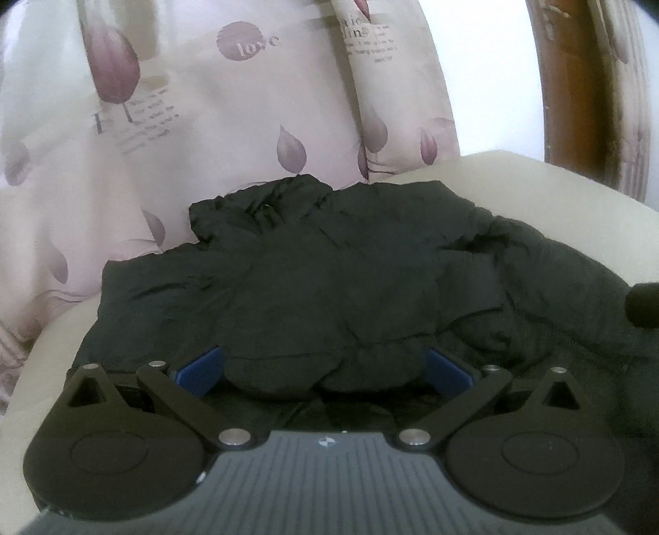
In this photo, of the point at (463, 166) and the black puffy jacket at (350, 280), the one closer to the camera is the black puffy jacket at (350, 280).
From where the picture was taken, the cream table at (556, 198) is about 39.8cm away.
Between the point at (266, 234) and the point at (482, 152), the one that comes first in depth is the point at (266, 234).
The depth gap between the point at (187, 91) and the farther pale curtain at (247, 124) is 7.8cm.
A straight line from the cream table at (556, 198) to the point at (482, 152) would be 29.3cm long.
